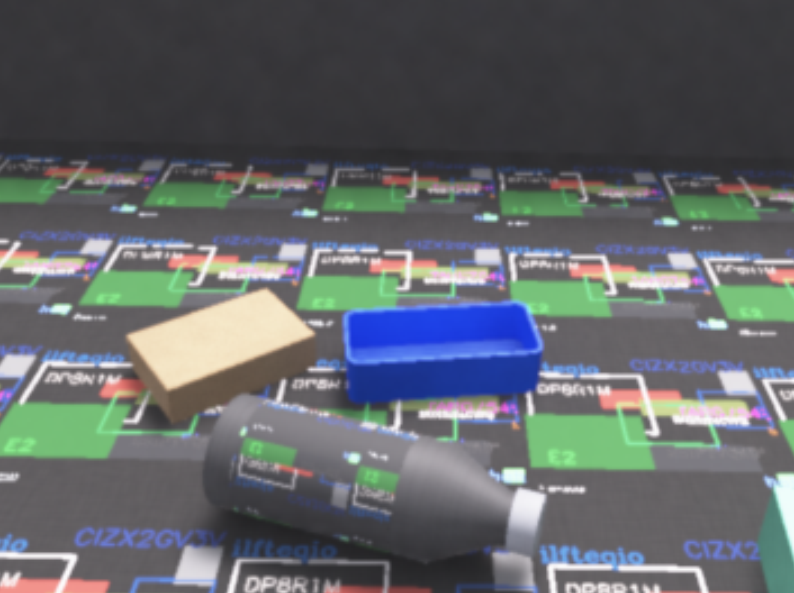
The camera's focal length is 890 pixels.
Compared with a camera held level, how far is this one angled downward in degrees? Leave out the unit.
33
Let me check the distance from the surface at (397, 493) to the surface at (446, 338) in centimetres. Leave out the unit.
19.3
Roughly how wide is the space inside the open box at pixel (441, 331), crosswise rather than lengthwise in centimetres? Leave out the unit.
5.3
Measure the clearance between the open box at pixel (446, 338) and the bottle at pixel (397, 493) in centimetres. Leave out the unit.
5.9
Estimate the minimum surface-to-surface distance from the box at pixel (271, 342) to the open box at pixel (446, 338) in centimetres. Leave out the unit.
1.9
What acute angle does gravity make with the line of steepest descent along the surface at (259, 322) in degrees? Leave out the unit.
90
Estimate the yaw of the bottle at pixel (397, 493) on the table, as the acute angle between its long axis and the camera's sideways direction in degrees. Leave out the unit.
20
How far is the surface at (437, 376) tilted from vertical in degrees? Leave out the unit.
0
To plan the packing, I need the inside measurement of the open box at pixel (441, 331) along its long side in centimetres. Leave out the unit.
11.7
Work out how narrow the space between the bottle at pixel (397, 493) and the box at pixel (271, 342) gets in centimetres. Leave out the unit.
5.3
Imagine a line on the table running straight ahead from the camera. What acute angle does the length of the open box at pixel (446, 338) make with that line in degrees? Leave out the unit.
85
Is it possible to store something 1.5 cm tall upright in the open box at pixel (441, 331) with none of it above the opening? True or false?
true
